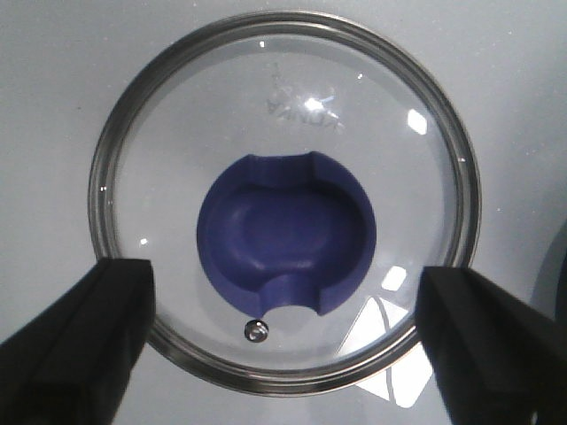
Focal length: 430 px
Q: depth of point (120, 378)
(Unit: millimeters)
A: 81
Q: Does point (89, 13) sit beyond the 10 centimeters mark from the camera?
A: Yes
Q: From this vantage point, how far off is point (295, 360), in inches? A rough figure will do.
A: 8
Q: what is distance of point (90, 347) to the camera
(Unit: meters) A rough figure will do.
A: 0.07
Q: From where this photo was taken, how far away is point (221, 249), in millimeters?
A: 150
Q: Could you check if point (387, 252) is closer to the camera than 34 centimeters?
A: Yes
